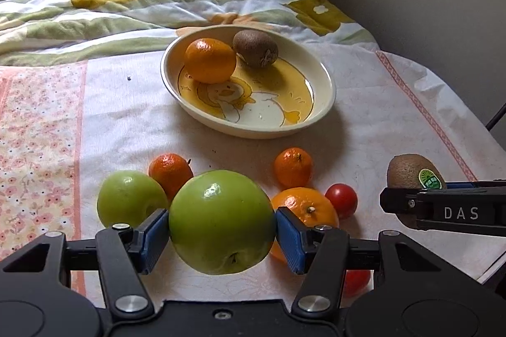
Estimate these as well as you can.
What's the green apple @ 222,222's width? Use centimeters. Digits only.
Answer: 4.7
